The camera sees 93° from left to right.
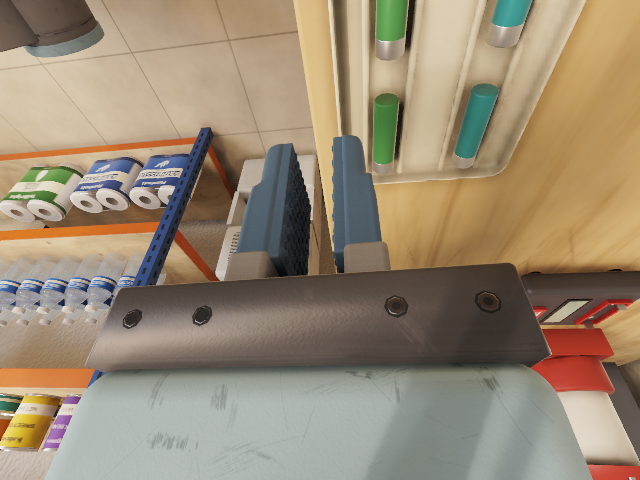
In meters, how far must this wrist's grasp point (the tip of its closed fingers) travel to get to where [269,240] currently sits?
0.05

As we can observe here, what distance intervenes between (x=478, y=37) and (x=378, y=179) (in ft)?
0.32

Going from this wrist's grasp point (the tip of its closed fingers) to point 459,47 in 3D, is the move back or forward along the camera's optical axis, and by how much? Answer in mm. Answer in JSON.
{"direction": "forward", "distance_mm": 25}

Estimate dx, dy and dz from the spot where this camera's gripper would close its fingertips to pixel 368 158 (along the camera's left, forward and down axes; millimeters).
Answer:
(-33, 79, -29)

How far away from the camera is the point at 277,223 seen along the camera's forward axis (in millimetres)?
91

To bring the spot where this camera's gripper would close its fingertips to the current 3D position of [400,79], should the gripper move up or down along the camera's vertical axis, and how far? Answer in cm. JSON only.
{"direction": "up", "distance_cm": 6.2}

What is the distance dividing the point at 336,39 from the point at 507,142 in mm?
127

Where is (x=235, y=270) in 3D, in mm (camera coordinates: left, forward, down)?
(23, 81, 8)

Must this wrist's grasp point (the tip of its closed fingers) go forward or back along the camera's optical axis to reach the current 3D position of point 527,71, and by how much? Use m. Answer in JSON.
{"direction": "forward", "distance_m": 0.033}

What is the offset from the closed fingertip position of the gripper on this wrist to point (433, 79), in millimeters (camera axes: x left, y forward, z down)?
(-62, 38, -62)

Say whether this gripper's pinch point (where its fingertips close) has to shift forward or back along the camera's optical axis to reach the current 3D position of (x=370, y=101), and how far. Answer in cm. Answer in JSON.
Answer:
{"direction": "forward", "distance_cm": 4.9}

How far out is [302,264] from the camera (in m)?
0.11

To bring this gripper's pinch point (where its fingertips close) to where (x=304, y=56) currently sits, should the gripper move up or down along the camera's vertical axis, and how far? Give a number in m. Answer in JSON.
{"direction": "up", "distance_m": 0.071}

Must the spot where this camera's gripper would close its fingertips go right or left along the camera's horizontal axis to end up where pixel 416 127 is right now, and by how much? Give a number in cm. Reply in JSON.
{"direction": "right", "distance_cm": 6.1}

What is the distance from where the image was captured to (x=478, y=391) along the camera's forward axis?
0.05 metres

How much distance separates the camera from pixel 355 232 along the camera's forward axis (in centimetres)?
8.3

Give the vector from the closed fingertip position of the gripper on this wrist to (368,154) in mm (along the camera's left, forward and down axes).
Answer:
(-33, 77, -31)

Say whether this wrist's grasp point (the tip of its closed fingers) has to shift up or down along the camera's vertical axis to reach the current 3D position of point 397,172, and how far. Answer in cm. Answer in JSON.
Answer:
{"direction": "up", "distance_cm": 2.2}

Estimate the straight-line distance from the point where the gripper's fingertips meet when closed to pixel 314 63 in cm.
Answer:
7.7

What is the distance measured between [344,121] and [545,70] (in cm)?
10.7
